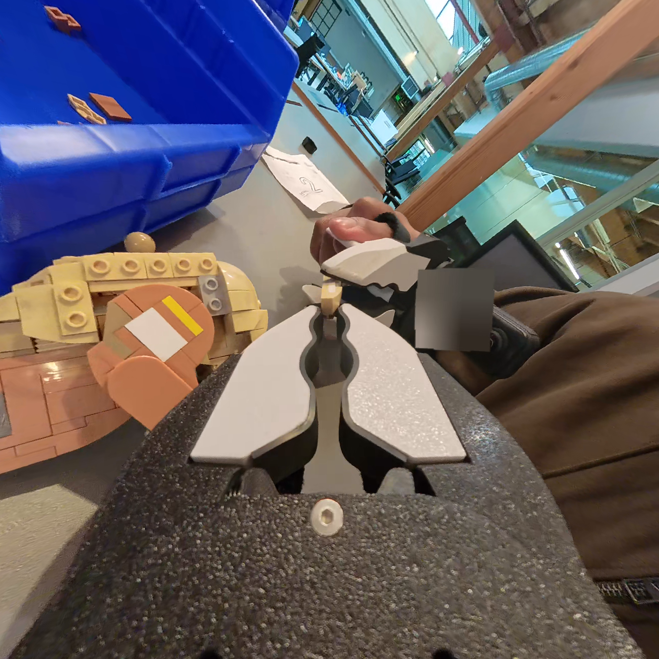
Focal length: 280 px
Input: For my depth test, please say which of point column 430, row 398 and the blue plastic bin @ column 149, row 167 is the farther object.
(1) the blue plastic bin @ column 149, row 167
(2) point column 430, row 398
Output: (1)
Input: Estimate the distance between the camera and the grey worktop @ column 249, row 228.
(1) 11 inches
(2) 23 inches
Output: (1)
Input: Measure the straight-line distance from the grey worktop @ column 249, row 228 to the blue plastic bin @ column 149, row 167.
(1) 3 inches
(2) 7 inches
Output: (2)
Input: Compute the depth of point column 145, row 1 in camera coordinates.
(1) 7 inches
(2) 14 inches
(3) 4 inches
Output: (1)
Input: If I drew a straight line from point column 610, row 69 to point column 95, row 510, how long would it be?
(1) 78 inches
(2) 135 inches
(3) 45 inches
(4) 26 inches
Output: (1)
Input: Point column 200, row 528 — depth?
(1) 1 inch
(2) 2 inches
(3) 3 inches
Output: (2)
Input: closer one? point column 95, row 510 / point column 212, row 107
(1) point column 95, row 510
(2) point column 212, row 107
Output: (1)
